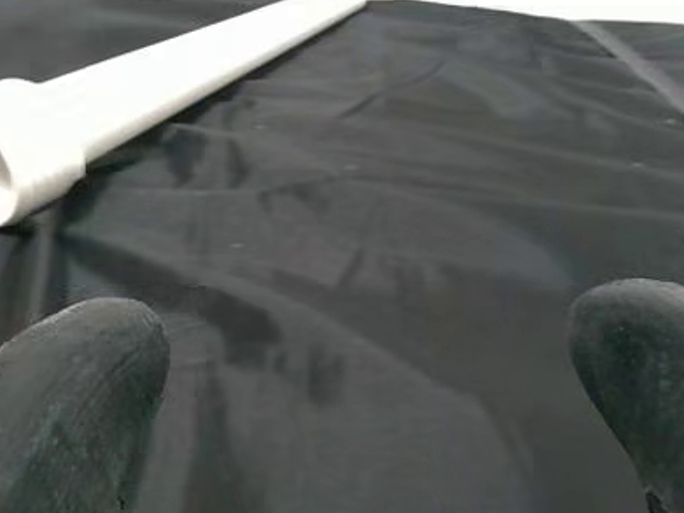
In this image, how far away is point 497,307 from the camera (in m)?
0.25

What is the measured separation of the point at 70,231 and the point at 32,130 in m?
0.04

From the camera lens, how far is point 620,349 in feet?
0.29

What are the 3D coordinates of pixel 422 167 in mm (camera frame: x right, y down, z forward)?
(38, -42, 330)

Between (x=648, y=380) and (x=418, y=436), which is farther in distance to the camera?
(x=418, y=436)

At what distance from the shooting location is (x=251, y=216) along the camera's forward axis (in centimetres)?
28.7

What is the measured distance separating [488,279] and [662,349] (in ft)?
0.59

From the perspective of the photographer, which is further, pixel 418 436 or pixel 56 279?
pixel 56 279

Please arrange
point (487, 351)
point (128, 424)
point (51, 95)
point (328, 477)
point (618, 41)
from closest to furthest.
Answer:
point (128, 424) → point (328, 477) → point (487, 351) → point (51, 95) → point (618, 41)

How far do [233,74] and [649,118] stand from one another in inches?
9.22

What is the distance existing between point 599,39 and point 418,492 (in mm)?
440

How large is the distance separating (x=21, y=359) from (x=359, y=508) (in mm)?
125

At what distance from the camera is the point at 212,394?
0.676 ft

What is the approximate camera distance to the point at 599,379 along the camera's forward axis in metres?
0.09

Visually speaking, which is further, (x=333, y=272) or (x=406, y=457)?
(x=333, y=272)

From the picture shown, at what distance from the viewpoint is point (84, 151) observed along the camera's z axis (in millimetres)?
292

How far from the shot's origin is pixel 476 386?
21.5 cm

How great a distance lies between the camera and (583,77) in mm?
446

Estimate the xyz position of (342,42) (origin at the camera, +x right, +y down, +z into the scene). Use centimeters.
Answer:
(0.0, -14.7, 48.2)

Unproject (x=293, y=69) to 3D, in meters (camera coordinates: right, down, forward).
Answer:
(-0.030, -0.117, 0.437)

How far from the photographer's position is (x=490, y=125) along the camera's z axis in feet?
1.23

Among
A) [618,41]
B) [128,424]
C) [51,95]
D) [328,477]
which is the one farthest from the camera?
[618,41]

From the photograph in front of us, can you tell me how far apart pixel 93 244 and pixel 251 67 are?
0.19 meters
